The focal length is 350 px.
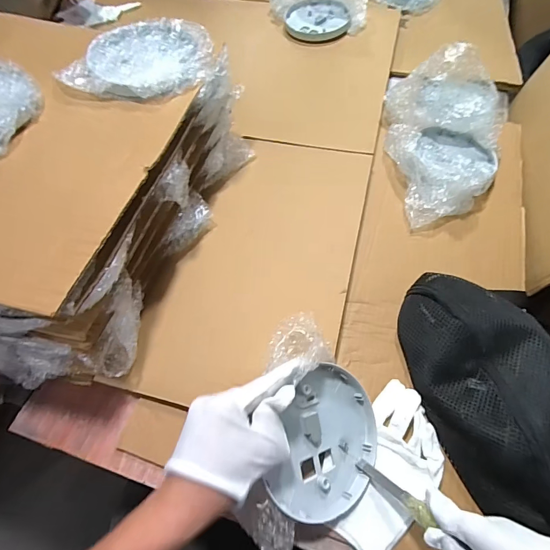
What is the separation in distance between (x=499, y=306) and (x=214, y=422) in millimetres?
337

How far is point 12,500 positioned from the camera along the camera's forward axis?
0.86m

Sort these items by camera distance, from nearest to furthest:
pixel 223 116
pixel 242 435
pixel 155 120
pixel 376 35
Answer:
pixel 242 435 < pixel 155 120 < pixel 223 116 < pixel 376 35

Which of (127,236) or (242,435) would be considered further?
(127,236)

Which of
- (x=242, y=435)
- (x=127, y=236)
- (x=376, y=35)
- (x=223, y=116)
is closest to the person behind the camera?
(x=242, y=435)

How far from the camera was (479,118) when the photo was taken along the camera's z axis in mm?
545

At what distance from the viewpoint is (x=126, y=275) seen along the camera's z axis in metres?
0.35

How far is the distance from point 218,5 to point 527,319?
0.84m

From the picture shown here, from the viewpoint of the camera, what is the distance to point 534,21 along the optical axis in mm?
1328

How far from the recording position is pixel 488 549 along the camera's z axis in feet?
0.77

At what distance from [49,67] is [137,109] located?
154 millimetres

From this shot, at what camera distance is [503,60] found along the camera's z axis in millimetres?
720

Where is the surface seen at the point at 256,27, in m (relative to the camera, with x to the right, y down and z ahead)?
(-0.039, -0.509, 0.724)

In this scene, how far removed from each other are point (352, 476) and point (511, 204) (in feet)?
1.46

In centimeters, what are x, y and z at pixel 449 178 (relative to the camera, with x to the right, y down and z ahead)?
(24.2, -13.4, 48.9)

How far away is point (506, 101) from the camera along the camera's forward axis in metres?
0.67

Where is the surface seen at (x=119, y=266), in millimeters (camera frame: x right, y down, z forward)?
(-147, -8, 331)

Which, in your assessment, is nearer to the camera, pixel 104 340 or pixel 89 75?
pixel 104 340

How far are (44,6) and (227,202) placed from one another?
2.356 feet

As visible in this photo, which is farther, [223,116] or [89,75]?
[223,116]

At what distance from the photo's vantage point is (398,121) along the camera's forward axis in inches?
23.31

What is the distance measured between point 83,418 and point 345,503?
0.29m

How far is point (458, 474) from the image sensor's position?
1.166 feet
